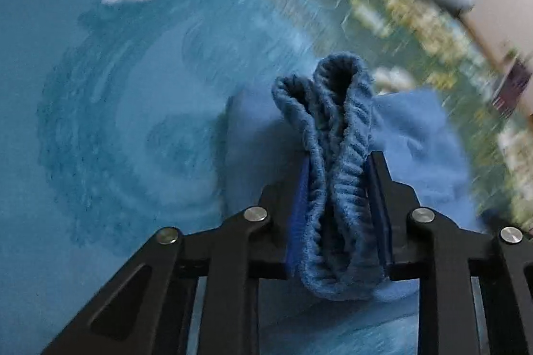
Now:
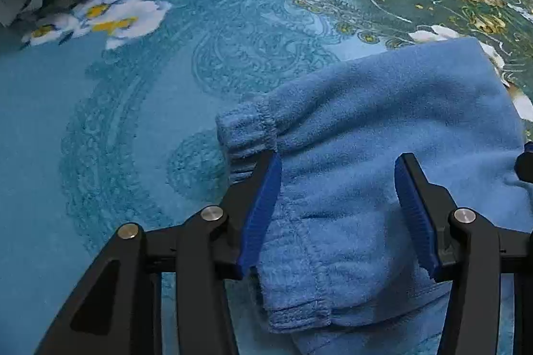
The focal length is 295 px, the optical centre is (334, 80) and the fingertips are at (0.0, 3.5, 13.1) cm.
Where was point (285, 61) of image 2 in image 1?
[264, 67]
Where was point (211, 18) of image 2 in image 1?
[207, 4]
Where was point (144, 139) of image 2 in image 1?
[129, 105]
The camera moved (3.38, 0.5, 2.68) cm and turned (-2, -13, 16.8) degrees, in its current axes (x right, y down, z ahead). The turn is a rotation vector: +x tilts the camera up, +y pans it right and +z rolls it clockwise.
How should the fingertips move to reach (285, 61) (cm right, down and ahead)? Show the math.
Match in image 1: (264, 67)
Lens distortion: small
With the camera's turn undone = (264, 67) rotated by (2, 13, -16.8) degrees = (329, 68)
Parallax in x = 329 - 285 = 44 px
Pixels from centre = 329 - 334 = -5 px
Depth = (focal length * move right - pixels from centre * move ahead) / parallax = (295 * 3.38 - (-5) * 2.68) / 44 = (997.1 - (-13.4)) / 44 = 1010.5 / 44 = 23.0 cm
Right of the camera = (x - centre x) * depth / focal length = (285 - 334) * 23.0 / 295 = -3.8 cm
Down from the camera = (y - centre y) * depth / focal length = (61 - 80) * 23.0 / 295 = -1.5 cm
Offset = (right, down, depth) - fingertips = (-3.8, -1.5, 23.0) - (0.0, 3.5, 13.1) = (-3.8, -5.0, 9.9) cm
If I closed now, would that point be between the fingertips? no
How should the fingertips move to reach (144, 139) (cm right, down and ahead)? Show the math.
Match in image 1: (129, 105)
Lens distortion: noticeable, but triangulation still works here
With the camera's turn undone = (129, 105) rotated by (2, 13, -16.8) degrees = (228, 135)
Parallax in x = 228 - 144 = 84 px
Pixels from centre = 228 - 334 = -106 px
Depth = (focal length * move right - pixels from centre * move ahead) / parallax = (295 * 3.38 - (-106) * 2.68) / 84 = (997.1 - (-284.08)) / 84 = 1281.18 / 84 = 15.3 cm
Right of the camera: about -11.8 cm
Down from the camera: about 3.7 cm
Offset = (right, down, depth) - fingertips = (-11.8, 3.7, 15.3) - (0.0, 3.5, 13.1) = (-11.8, 0.2, 2.2) cm
If I closed now, would that point be between the fingertips? no
